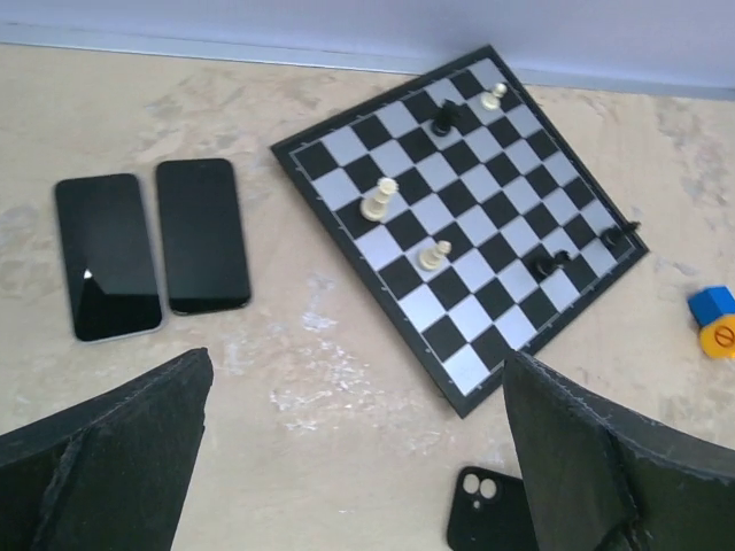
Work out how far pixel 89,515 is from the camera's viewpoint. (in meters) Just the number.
0.086
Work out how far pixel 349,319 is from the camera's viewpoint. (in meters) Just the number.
0.467
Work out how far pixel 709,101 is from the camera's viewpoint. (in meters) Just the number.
0.710
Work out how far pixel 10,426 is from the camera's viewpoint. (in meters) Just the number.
0.375
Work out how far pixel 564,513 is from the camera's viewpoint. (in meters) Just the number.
0.098
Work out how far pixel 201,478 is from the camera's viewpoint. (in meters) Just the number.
0.396
